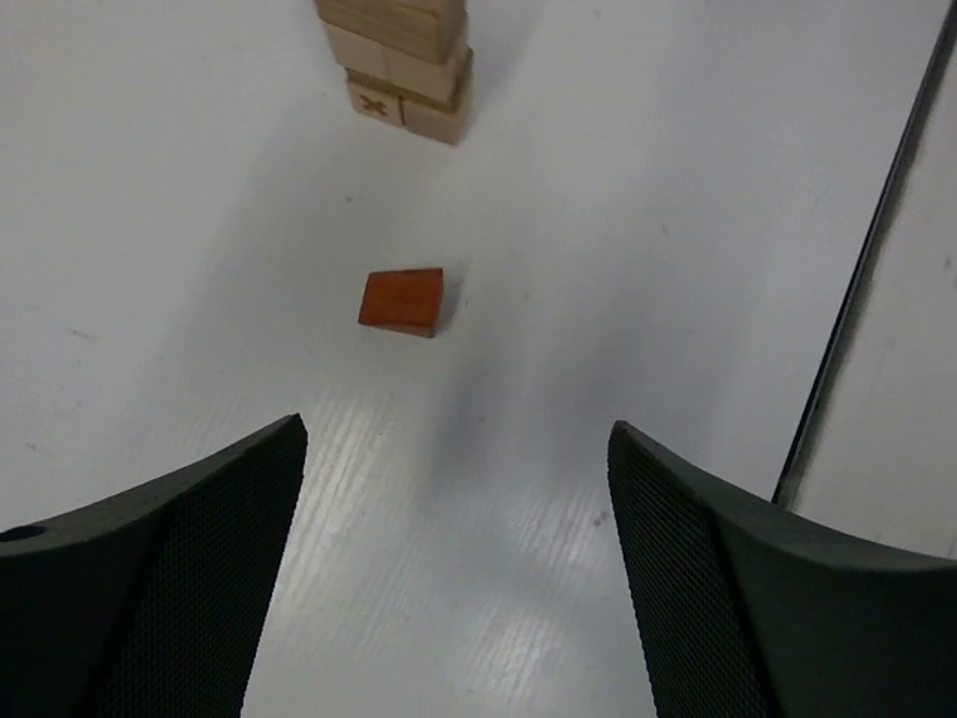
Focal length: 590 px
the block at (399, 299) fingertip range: 154 millimeters
